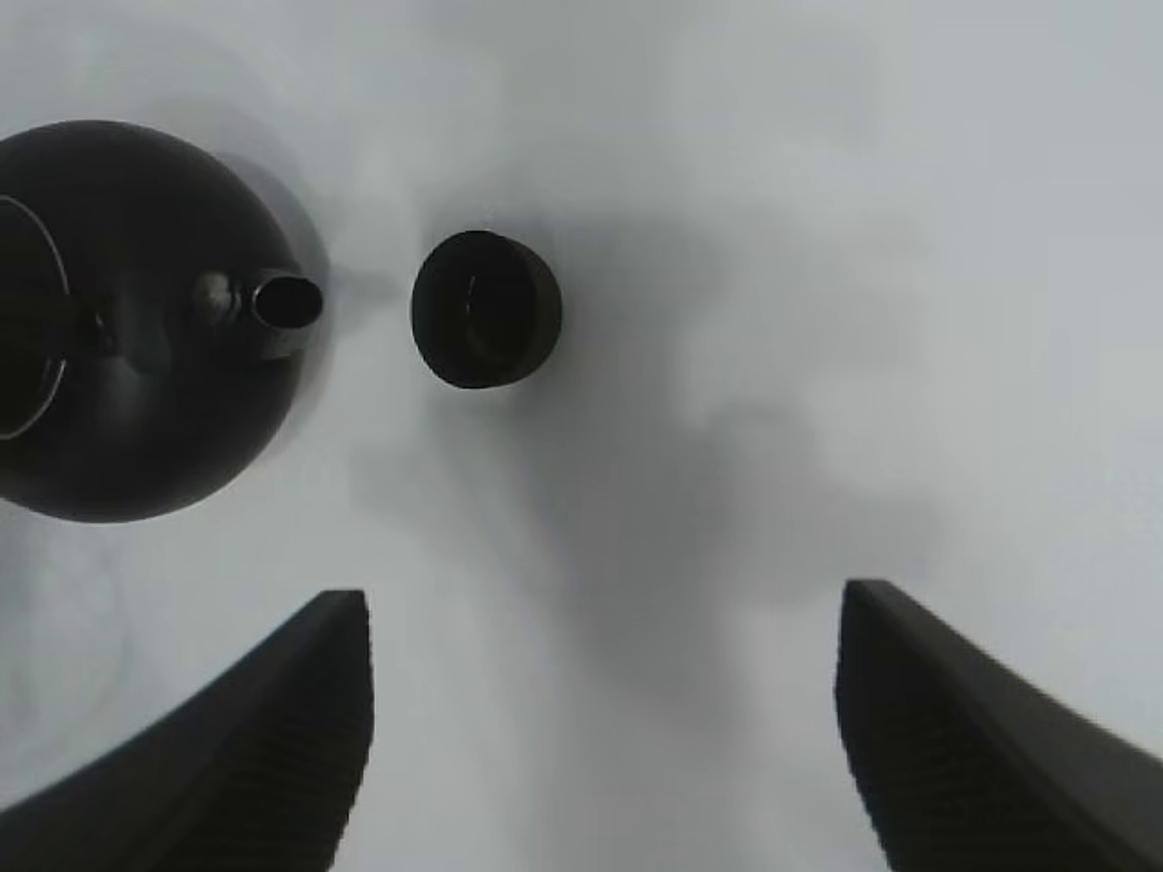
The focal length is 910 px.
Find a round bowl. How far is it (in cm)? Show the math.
Position in the image: (486, 309)
Opposite edges: (487, 231), (487, 387)
Size in pixels = 387 - 231 = 156 px
True size: about 4.9 cm
Distance from the camera = focal length * true size / size in pixels = 910 * 4.9 / 156 = 28.6 cm
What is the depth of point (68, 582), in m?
0.428
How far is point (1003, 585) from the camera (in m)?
0.249
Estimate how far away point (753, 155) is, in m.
0.278
